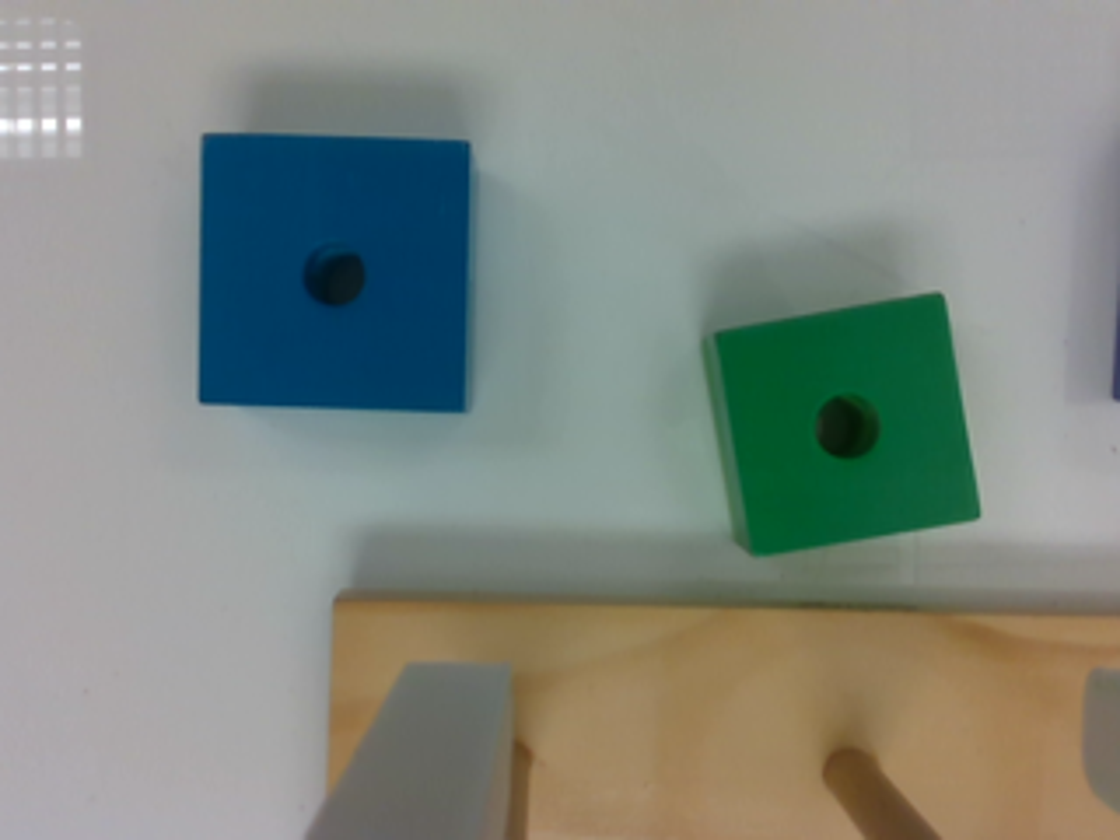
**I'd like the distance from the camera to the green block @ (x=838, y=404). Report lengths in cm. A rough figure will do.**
30

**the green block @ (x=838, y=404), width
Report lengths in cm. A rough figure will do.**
6

